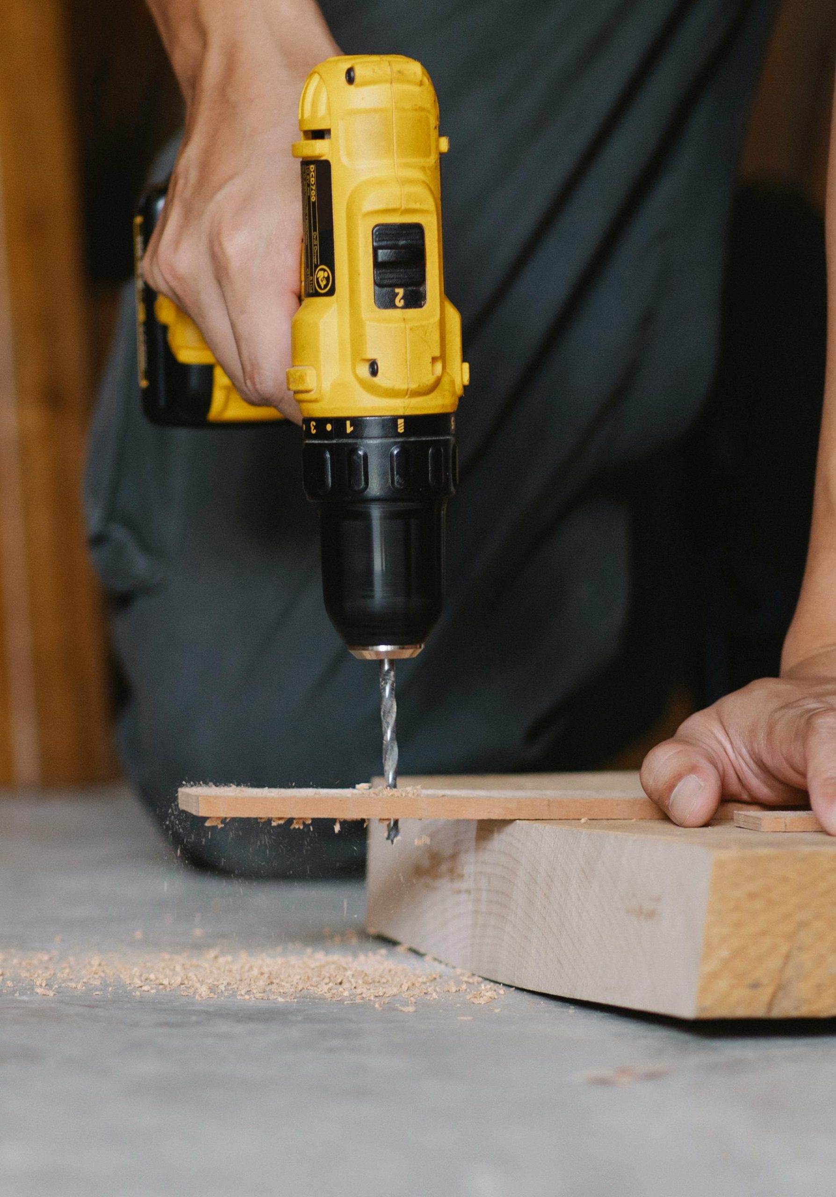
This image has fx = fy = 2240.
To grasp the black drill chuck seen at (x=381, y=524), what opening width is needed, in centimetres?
4.3 centimetres
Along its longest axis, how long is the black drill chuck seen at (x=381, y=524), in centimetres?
8.5 centimetres
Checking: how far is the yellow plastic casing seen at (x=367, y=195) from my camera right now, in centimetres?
77.0 centimetres
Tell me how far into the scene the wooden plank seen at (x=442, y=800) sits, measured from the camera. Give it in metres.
0.769 metres
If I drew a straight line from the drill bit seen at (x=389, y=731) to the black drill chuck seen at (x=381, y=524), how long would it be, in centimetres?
8.0 centimetres
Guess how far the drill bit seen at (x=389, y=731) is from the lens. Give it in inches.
32.1 inches
